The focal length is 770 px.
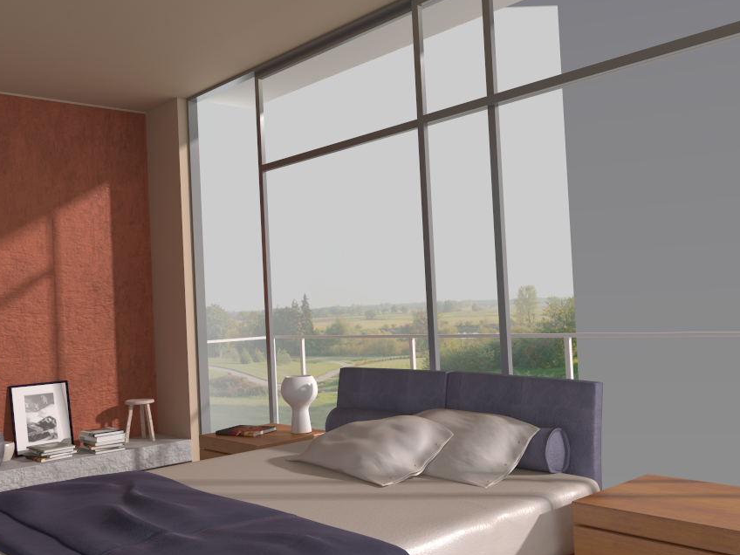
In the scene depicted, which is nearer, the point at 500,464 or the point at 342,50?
the point at 500,464

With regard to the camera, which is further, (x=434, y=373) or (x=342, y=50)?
(x=342, y=50)

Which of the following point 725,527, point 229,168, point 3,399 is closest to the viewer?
point 725,527

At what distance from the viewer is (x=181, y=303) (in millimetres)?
6520

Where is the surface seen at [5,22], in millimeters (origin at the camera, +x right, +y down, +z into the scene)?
(-2237, -1567, 4720)

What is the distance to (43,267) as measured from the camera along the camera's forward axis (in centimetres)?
626

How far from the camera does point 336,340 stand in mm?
23416

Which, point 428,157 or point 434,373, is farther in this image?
point 428,157

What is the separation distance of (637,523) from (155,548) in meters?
1.59

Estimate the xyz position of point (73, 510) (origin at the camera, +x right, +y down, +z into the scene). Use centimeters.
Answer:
(-111, 87, 286)

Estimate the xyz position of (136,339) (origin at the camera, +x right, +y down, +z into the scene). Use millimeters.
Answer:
(-2056, 542, 6768)

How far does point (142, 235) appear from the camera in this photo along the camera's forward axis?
6873 millimetres

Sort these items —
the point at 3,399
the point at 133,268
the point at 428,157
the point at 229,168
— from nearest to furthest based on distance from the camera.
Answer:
the point at 428,157
the point at 3,399
the point at 133,268
the point at 229,168

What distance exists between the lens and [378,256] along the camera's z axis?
23.6 meters

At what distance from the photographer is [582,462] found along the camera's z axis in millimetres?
3302

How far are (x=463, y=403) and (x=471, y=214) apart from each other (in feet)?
66.7

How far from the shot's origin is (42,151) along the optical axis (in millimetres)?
6313

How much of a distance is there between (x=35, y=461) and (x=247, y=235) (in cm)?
1789

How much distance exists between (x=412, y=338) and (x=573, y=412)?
246 cm

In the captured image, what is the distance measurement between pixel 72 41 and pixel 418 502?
3.92 m

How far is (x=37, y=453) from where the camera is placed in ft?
18.8

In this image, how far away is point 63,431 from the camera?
620cm

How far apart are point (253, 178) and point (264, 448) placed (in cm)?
1993
